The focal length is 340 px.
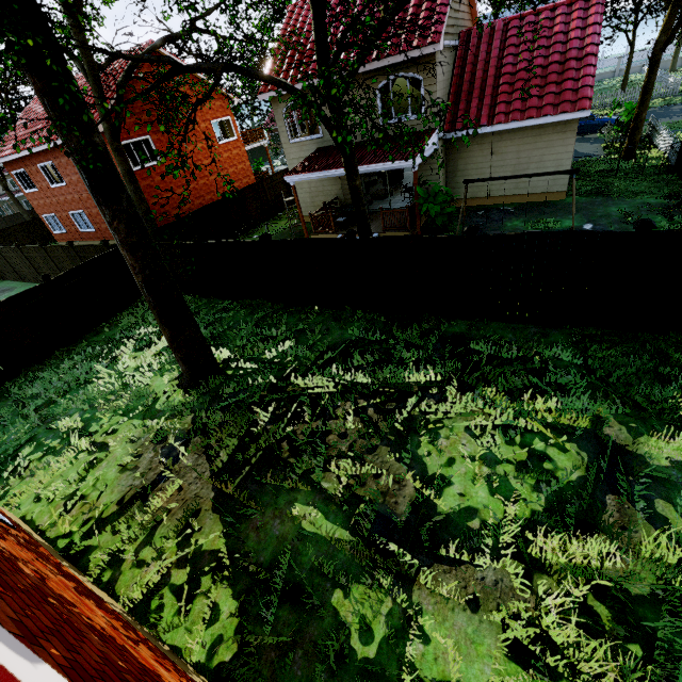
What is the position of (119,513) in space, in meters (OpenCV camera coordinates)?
(-4.27, 3.32, 6.59)

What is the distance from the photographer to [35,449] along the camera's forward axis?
8609 mm

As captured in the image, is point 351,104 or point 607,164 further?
point 607,164

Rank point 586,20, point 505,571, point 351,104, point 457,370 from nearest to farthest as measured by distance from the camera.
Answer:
1. point 505,571
2. point 351,104
3. point 457,370
4. point 586,20

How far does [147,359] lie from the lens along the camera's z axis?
1075 centimetres

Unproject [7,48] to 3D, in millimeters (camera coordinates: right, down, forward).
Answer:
(-5489, -4822, 5621)

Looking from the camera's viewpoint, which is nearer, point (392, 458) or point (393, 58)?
point (392, 458)

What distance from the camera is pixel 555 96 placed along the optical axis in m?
12.9

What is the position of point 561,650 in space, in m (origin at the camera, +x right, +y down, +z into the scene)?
(2.50, 3.52, 3.88)

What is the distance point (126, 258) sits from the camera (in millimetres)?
7570

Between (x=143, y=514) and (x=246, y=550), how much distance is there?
2.47m

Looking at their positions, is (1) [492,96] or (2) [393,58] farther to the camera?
(1) [492,96]

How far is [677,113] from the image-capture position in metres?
23.5

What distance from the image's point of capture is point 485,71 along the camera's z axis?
47.1 ft

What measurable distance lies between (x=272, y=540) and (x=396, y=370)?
431cm

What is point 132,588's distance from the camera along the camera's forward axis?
17.7ft

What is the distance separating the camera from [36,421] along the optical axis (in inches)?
372

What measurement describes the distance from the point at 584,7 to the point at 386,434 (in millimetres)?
17780

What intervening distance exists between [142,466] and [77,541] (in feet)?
5.23

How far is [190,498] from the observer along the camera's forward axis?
6531 mm

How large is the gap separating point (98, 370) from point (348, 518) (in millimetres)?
9424

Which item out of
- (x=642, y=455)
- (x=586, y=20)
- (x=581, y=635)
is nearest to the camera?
(x=581, y=635)

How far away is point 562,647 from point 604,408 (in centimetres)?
390
